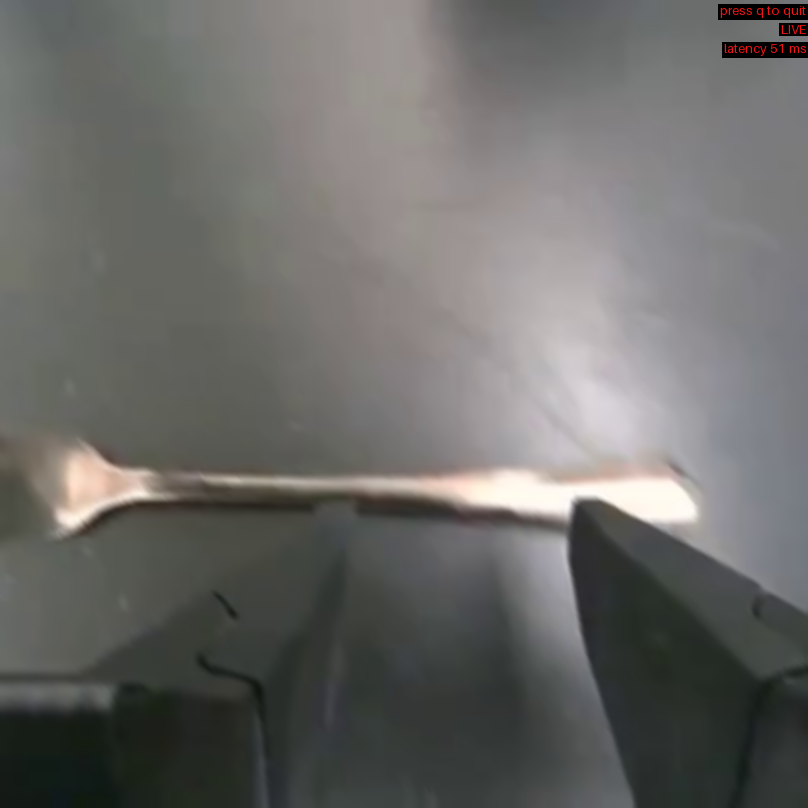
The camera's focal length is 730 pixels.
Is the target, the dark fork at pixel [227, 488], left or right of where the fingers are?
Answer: Left
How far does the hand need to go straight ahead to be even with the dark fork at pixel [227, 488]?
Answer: 0.042m
